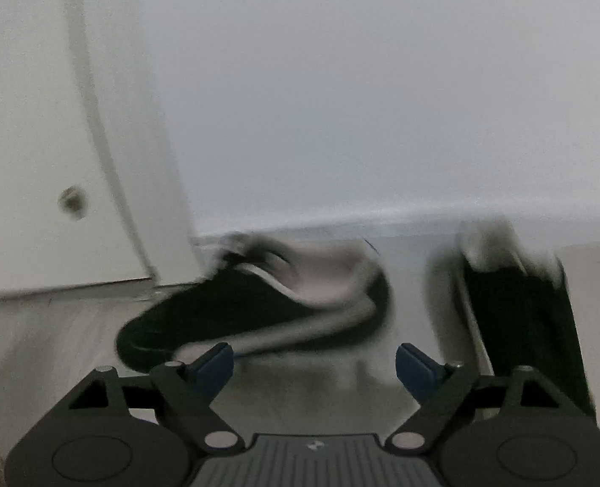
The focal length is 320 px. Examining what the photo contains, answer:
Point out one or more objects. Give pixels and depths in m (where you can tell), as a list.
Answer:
- black sneaker [256,300]
- plain white wall [379,114]: 0.289 m

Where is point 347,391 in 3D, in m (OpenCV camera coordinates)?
(0.038, 0.122, 0.238)

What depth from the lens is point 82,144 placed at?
0.306m

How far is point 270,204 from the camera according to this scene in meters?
0.351

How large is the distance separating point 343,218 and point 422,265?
0.109 metres

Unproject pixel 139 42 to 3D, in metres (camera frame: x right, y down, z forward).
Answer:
(-0.169, -0.211, 0.247)

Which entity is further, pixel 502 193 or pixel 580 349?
pixel 502 193

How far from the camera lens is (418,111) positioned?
0.925ft

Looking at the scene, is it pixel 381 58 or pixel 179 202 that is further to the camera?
pixel 179 202

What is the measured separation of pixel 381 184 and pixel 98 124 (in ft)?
1.091

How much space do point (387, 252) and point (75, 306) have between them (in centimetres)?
47.6

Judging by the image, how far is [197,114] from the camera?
0.297 metres

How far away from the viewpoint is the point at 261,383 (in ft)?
0.849

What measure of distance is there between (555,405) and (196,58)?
0.351 m

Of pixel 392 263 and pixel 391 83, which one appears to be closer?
pixel 391 83

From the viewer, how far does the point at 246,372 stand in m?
0.271

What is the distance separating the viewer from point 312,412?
0.745 ft

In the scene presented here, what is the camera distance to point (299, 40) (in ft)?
0.830
